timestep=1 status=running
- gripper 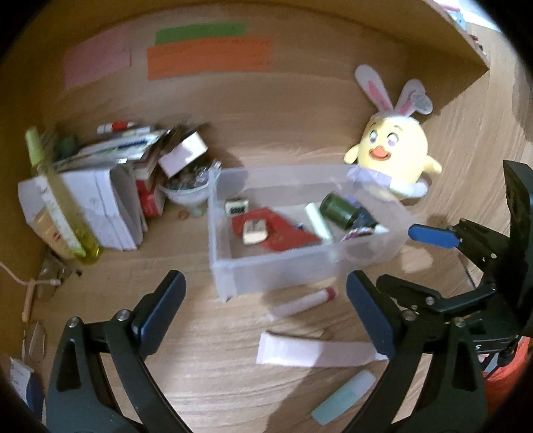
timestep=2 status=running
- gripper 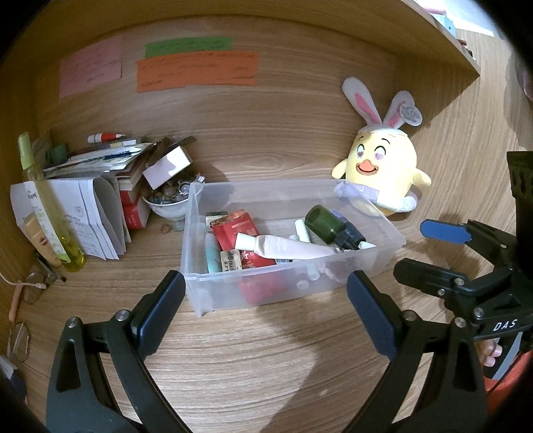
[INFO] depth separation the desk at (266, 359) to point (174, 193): 12 centimeters
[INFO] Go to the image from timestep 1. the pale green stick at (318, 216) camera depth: 31 centimeters
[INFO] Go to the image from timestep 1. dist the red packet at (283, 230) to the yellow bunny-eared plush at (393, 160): 24 centimeters
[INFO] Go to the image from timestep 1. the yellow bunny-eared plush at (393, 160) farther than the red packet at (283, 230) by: 6 centimeters
